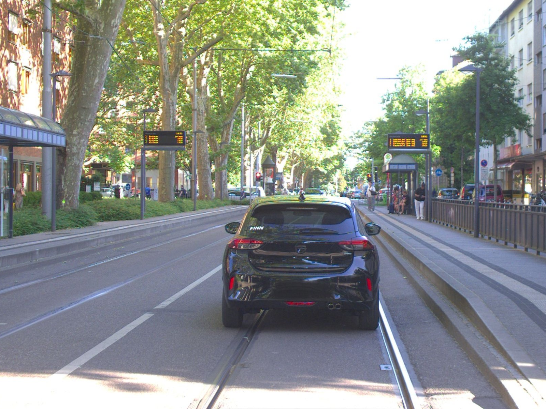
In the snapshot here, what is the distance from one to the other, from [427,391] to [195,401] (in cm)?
177

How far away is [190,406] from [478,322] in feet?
15.6

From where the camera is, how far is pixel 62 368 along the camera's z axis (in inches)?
384

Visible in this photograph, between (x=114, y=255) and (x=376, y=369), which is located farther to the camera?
(x=114, y=255)

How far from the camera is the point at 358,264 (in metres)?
11.8

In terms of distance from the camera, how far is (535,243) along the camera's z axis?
77.7 ft

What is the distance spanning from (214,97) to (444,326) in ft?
221

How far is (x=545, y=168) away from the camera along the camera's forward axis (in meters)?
76.9

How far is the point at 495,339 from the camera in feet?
35.3

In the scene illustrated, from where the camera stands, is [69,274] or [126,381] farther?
[69,274]

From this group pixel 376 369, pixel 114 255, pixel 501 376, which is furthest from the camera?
pixel 114 255

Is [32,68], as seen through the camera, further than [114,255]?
Yes

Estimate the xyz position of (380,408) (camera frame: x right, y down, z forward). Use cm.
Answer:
(76, 143, 822)

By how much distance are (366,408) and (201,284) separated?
10.1 meters

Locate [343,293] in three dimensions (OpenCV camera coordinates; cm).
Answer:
(70, 89, 1173)

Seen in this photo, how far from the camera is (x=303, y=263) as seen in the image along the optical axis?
11.7 meters

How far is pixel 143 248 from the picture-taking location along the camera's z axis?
29131 mm

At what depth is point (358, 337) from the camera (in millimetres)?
12027

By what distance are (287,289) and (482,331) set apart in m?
1.98

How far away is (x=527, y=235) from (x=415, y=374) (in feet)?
52.5

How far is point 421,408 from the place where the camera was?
8.32 metres

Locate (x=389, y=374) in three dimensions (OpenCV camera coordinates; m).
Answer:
(0.98, 1.41, 9.77)

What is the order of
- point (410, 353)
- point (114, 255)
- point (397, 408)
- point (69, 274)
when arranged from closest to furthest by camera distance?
1. point (397, 408)
2. point (410, 353)
3. point (69, 274)
4. point (114, 255)
